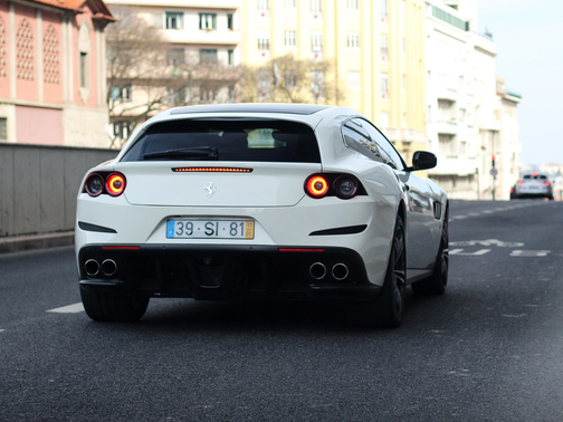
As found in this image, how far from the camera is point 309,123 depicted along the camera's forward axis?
7202 millimetres

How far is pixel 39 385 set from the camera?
18.0 feet

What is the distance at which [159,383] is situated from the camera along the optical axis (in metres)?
5.56

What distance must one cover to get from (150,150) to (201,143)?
34 cm

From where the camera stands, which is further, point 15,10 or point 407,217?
point 15,10

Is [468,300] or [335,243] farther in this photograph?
[468,300]

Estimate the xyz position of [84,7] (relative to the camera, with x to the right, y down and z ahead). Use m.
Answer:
(-7.95, -8.22, 46.29)

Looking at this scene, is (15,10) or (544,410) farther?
(15,10)

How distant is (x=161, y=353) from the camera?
256 inches

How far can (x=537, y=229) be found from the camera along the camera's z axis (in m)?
22.1

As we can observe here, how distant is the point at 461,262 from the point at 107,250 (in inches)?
283

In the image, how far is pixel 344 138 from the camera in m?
7.41

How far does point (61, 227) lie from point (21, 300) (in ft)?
30.9

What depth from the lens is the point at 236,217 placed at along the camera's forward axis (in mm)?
6834

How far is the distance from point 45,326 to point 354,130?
2455 millimetres

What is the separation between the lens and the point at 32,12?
4321cm

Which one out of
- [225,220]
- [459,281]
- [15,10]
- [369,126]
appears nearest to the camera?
[225,220]

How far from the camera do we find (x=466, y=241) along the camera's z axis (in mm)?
17988

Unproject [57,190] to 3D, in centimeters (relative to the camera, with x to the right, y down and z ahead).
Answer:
(-361, -33, 1853)

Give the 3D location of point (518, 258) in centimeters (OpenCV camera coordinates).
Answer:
(295, 59, 1425)

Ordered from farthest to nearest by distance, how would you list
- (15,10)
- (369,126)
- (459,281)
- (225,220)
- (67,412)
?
(15,10)
(459,281)
(369,126)
(225,220)
(67,412)

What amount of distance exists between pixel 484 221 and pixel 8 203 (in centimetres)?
1256

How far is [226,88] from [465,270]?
6819cm
